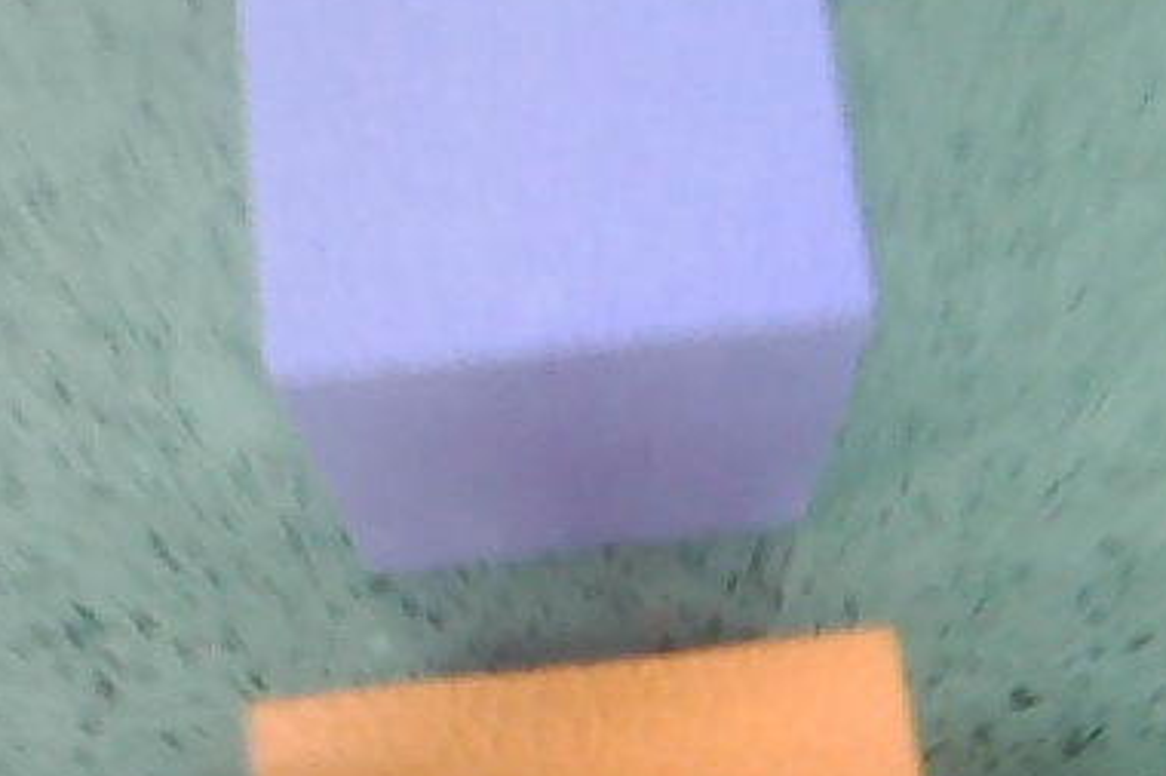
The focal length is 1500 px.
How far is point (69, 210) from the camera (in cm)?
22.4
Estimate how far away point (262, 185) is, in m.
0.154
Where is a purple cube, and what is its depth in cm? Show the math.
Position in the image: (569, 268)
Opposite edges: (258, 243), (859, 208)
Apparent size = √((859 − 258)² + (243 − 208)²) = 602 px
Actual size ≈ 6.1 cm
Distance from the camera = focal length × actual size ÷ apparent size = 1500 × 6.1 ÷ 602 = 15.2 cm
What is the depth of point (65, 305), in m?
0.219
